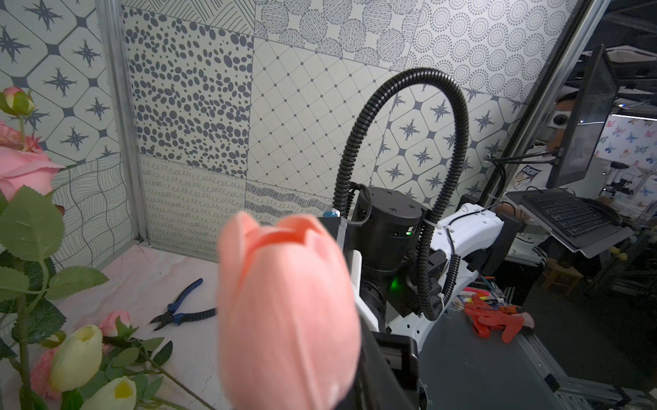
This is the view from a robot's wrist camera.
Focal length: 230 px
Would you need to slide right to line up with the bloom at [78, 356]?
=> No.
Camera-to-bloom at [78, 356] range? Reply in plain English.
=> The bloom at [78, 356] lies at roughly 19.8 centimeters from the camera.
